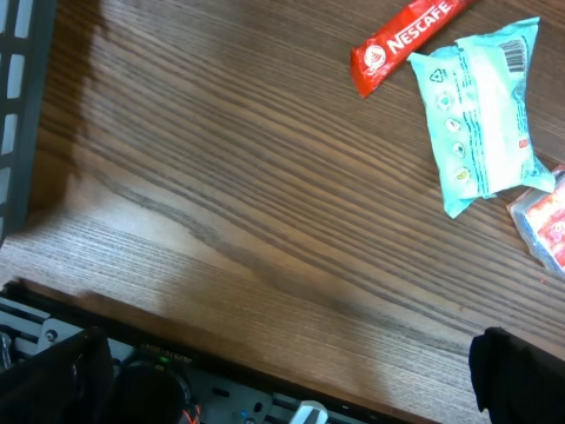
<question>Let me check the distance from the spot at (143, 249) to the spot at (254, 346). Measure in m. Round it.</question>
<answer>Approximately 0.13 m.</answer>
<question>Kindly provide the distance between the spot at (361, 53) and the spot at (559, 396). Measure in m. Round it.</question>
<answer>Approximately 0.25 m.</answer>
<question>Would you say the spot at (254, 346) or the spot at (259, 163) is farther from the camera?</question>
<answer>The spot at (254, 346).</answer>
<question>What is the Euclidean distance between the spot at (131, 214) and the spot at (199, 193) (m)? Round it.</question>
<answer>Approximately 0.06 m.</answer>
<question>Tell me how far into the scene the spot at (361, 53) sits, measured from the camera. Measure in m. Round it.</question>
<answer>Approximately 0.26 m.</answer>
